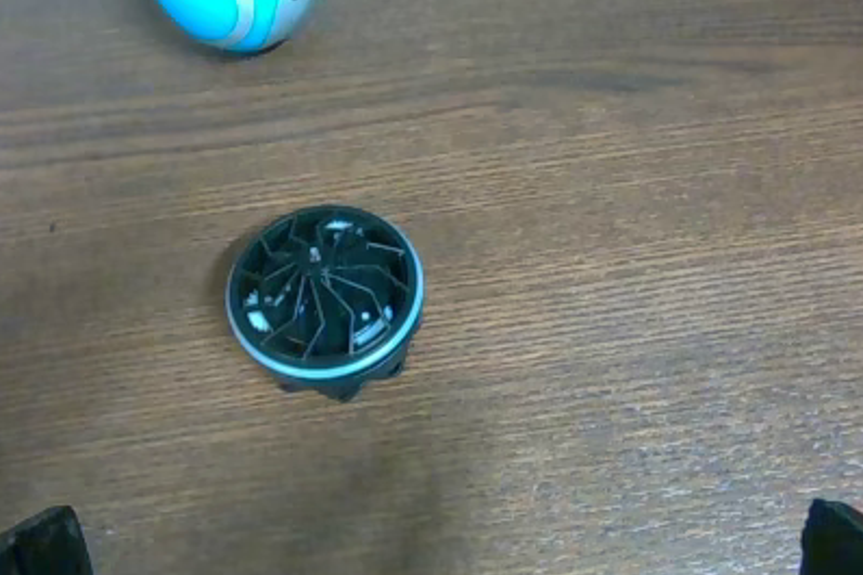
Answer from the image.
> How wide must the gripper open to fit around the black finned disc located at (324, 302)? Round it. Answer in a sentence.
Side to side, the width of the black finned disc located at (324, 302) is about 5 centimetres.
